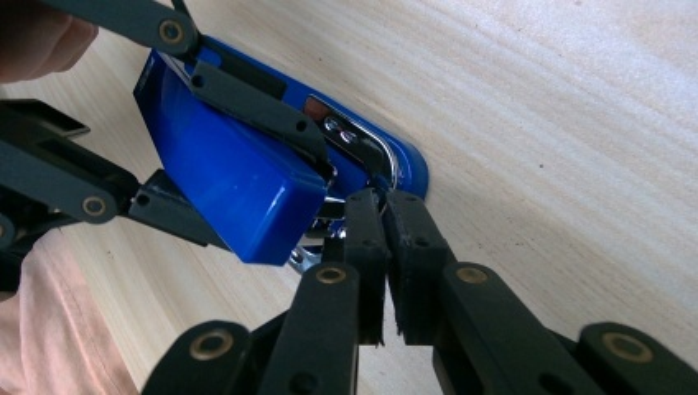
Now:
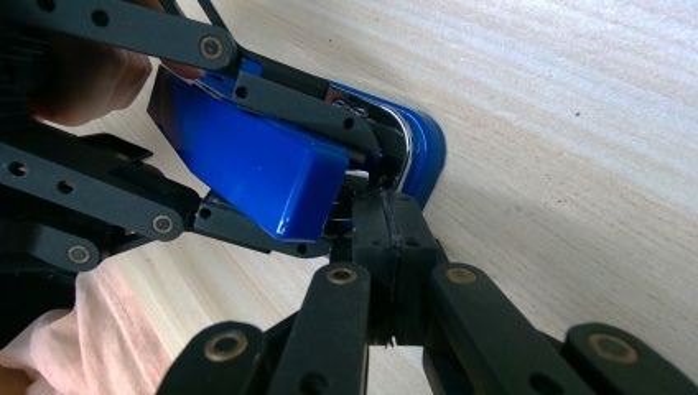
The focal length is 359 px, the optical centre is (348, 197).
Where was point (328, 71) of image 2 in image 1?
[315, 88]
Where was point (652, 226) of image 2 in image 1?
[593, 276]
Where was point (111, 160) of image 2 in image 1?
moved
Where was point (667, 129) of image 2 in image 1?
[614, 191]
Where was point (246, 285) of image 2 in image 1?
[208, 288]
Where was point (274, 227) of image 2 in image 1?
moved
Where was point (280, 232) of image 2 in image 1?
moved
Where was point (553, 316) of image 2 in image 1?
hidden
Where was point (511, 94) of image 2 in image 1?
[484, 138]
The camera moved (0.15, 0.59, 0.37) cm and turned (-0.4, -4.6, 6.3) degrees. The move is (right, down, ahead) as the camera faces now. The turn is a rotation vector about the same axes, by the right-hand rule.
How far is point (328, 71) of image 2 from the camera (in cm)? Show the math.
In image 1: (315, 88)
Lens distortion: small
Corrected for the turn = (315, 88) rotated by (0.4, 4.6, -6.3) degrees = (332, 89)
Parallax in y = 89 − 71 = 18 px
Pixels from centre = 89 − 197 = -108 px
Depth = (focal length × move down − pixels from centre × move ahead) / parallax = (359 × 0.59 − (-108) × 0.37) / 18 = (211.81 − (-39.96)) / 18 = 251.77 / 18 = 14.0 cm
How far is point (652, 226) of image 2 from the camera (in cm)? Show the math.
In image 1: (593, 276)
Lens distortion: small
Corrected for the turn = (593, 276) rotated by (0.4, 4.6, -6.3) degrees = (645, 248)
Parallax in y = 248 − 226 = 22 px
Pixels from centre = 248 − 197 = 51 px
Depth = (focal length × move down − pixels from centre × move ahead) / parallax = (359 × 0.59 − 51 × 0.37) / 22 = (211.81 − 18.87) / 22 = 192.94 / 22 = 8.8 cm
